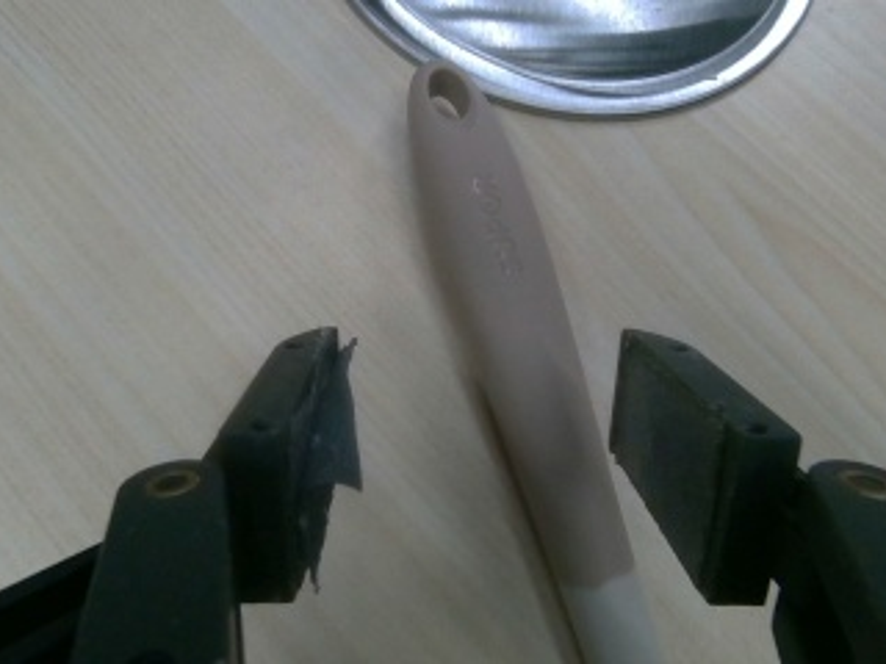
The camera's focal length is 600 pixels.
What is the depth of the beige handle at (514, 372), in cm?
13.6
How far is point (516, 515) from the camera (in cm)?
13.2
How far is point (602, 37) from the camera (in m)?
0.160
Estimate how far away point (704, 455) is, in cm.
7.5
